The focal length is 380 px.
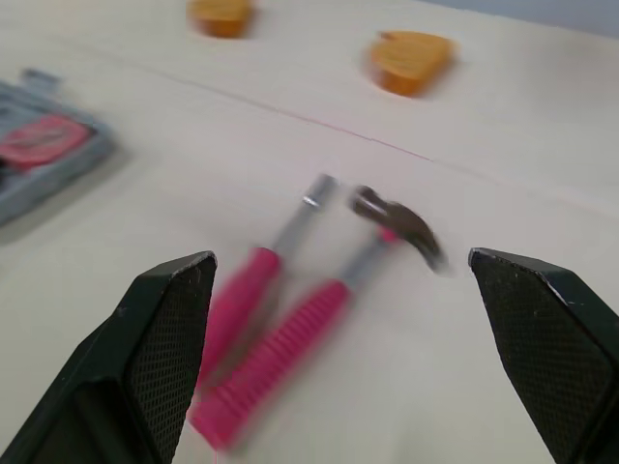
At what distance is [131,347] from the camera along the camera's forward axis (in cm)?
6.0

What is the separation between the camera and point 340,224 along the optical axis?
24.4cm

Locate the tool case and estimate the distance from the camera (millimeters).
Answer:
[44, 159], 258 millimeters

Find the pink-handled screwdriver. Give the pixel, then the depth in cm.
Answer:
[250,291], 20.2 cm

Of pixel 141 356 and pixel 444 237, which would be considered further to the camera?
pixel 444 237

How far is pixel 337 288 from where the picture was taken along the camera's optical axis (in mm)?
207

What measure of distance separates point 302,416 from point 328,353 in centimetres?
3.1

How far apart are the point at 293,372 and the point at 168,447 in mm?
115

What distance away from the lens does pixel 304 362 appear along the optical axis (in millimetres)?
181

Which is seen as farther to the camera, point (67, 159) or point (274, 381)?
point (67, 159)

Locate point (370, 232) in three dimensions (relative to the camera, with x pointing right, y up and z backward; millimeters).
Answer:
(40, 0, -239)

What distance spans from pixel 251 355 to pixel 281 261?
0.198 feet

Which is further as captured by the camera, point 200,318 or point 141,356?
point 200,318

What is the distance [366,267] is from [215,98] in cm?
22.6

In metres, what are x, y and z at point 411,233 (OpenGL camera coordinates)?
(0.065, -0.001, -0.236)

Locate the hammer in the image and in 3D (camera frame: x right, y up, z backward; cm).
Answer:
[329, 301], at (1.1, -3.6, -20.1)

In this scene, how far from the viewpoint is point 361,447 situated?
15.6 centimetres

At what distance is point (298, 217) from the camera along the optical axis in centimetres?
24.7

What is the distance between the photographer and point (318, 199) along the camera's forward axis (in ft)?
0.848

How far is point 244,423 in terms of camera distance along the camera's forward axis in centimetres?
16.3
